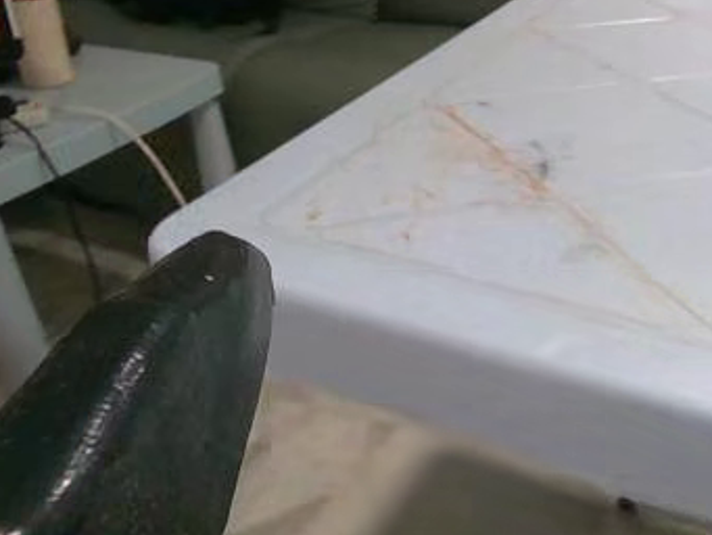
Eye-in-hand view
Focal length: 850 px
| camera depth of point (462, 310) | 26.4 centimeters |
| point (589, 347)–point (462, 310) distance | 4.2 centimeters |
| range to point (437, 130) | 39.0 centimeters |
| distance camera to point (571, 258) | 28.9 centimeters |
| point (581, 99) z distance from camera | 42.0 centimeters |
| point (226, 207) depth from viewpoint | 33.4 centimeters |
